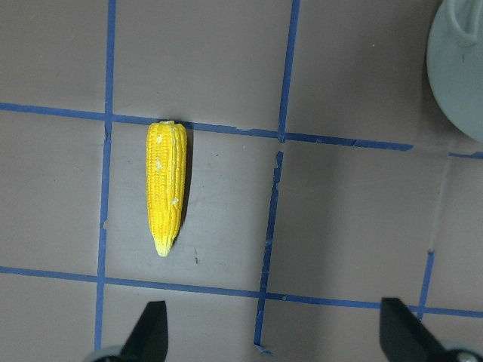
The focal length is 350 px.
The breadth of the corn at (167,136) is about 5 cm.
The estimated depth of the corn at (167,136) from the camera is 44 cm.
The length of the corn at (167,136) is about 19 cm.
